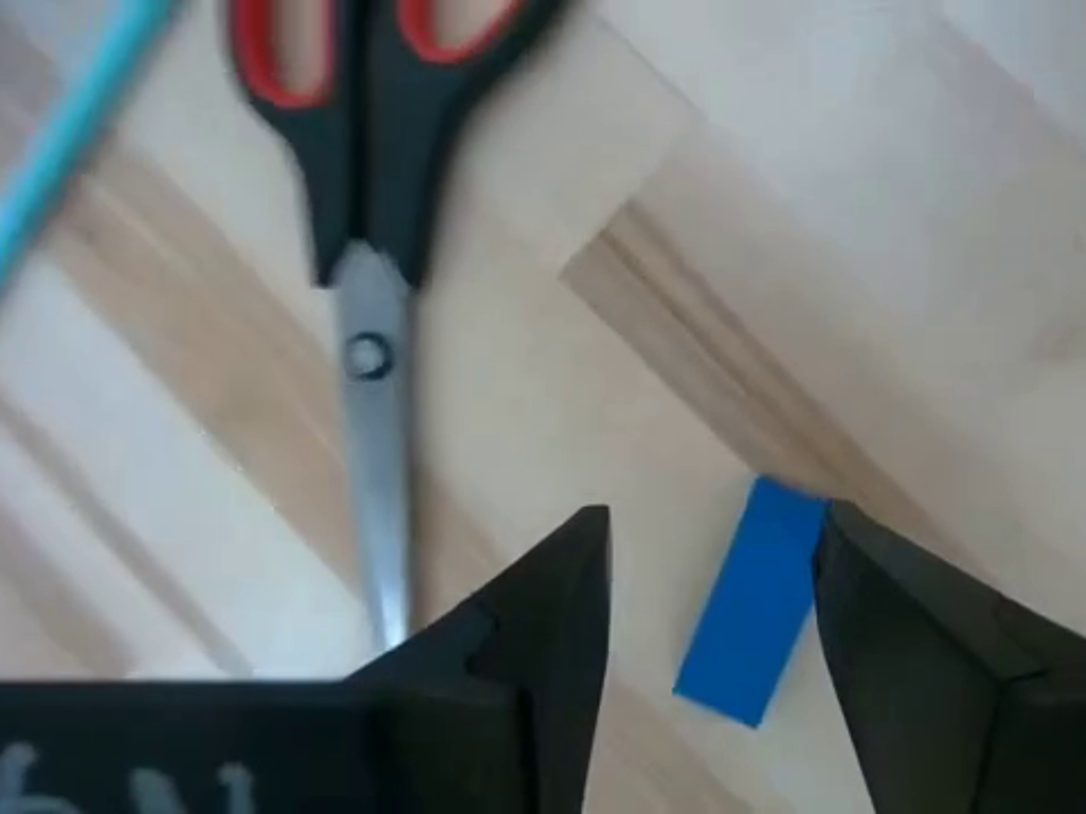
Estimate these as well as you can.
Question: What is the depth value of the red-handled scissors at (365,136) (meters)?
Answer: 0.151 m

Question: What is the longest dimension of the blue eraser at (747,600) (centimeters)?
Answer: 5.0 cm

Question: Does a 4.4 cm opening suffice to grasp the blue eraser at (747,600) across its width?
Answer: yes

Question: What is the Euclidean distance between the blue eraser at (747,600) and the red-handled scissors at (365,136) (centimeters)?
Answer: 12.4 cm

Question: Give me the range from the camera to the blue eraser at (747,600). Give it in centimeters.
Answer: 15.1 cm

